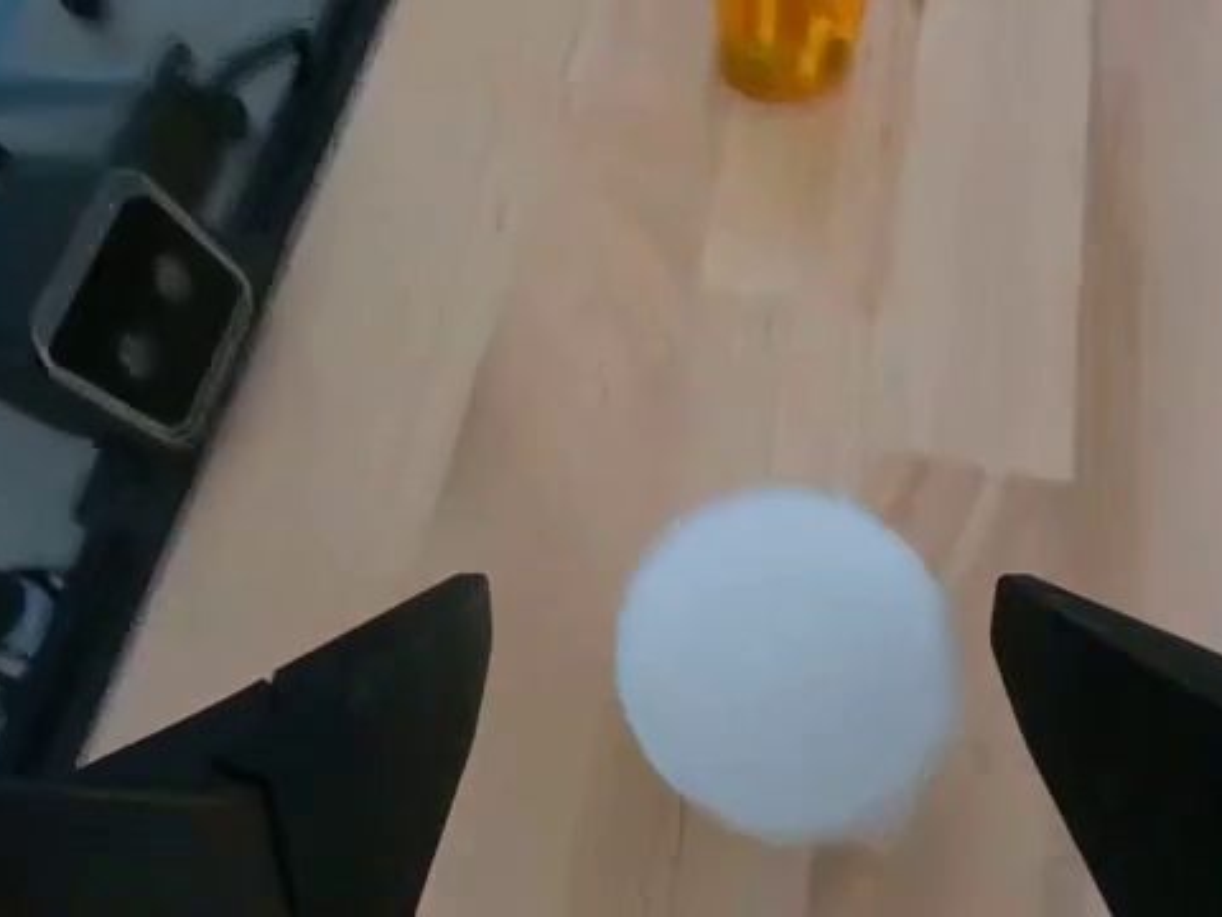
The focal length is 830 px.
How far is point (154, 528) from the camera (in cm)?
18.0
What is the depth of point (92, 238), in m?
0.150
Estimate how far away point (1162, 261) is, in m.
0.199
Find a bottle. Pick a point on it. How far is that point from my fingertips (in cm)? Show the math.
Where the fingertips would meet: pixel (751, 604), depth ≈ 10.9 cm
Bottle: pixel (787, 655), depth ≈ 10.6 cm
Ahead = object depth − fingertip depth = 10.6 − 10.9 = -0.3 cm
Right of the fingertips ≈ 0.4 cm
Down from the fingertips ≈ 0.6 cm
Distance = √(ahead² + right² + down²) = √((-0.3)² + 0.4² + 0.6²) = 0.8 cm
